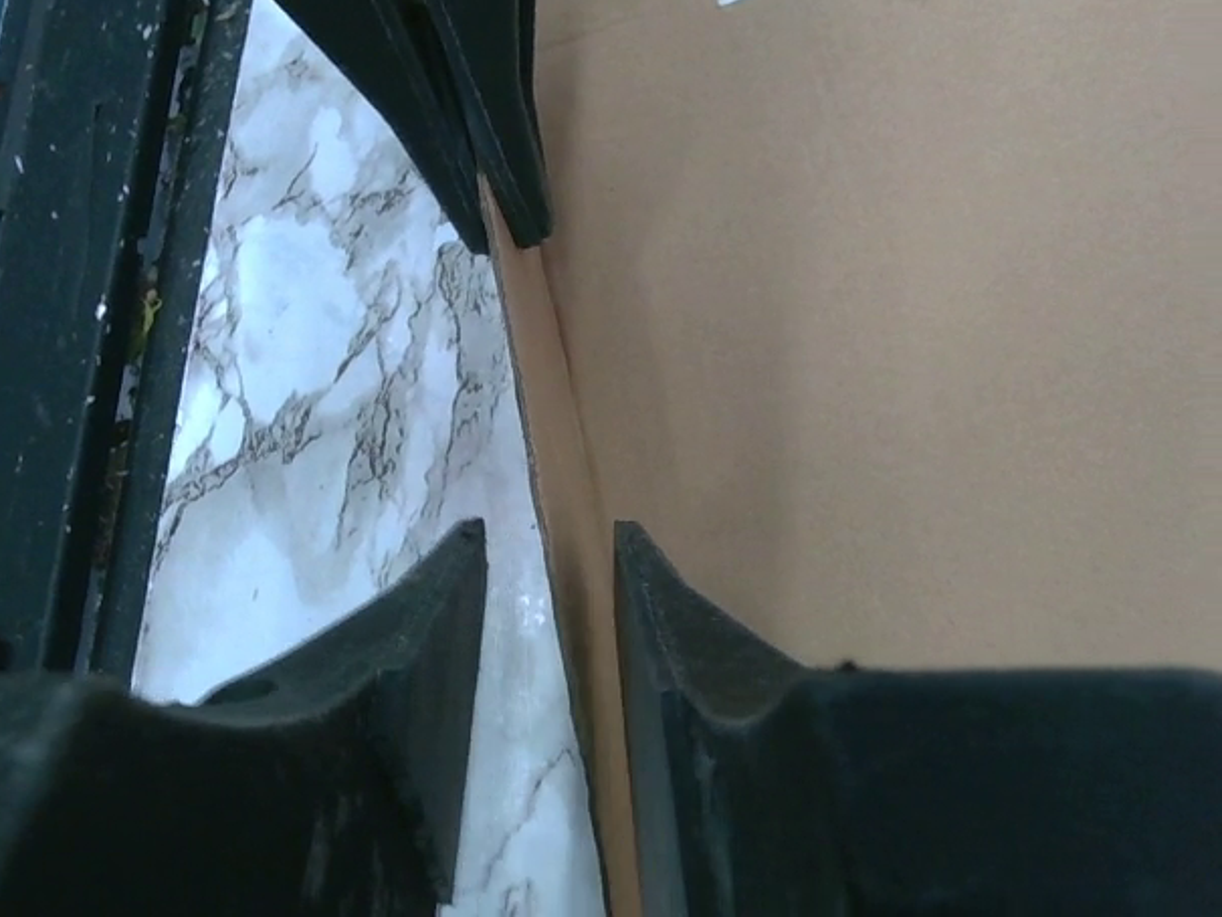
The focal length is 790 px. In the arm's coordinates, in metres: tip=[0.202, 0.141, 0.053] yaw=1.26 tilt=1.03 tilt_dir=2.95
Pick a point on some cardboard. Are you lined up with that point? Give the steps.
Cardboard: pixel (865, 316)
Going straight down, the gripper lands at: (571, 543)
Gap right in the image ≈ 0.066 m
Gap up in the image ≈ 0.051 m
Image right, in the arm's axes = (cos(yaw), sin(yaw)) = (cos(1.26), sin(1.26)) = (0.306, 0.952)
Image up, in the arm's axes = (-sin(yaw), cos(yaw)) = (-0.952, 0.306)
Move = gap right * image right + gap up * image up = 0.066 * (0.306, 0.952) + 0.051 * (-0.952, 0.306) = (-0.028, 0.078) m
Goal = tip + move = (0.202, 0.141) + (-0.028, 0.078) = (0.174, 0.219) m
Length of the move = sqrt((-0.028)^2 + 0.078^2) = 0.083 m
Lined up (within 0.02 m)? 0.083 >= 0.02, so no
